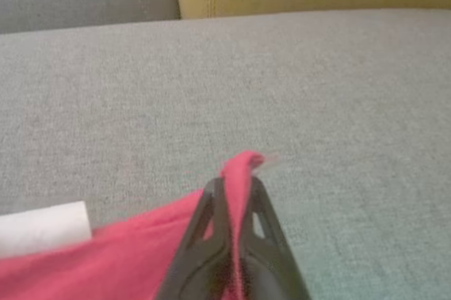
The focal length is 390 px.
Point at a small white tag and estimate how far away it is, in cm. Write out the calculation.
Position in the image: (36, 230)
Edges: (29, 211), (37, 252)
Apparent size = √((37 − 29)² + (252 − 211)²) = 42 px
Physical size ≈ 1.7 cm
Depth = focal length × physical size ÷ apparent size = 390 × 1.7 ÷ 42 = 15.8 cm
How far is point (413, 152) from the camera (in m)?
0.192
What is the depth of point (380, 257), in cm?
15.5
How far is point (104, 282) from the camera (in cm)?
13.8
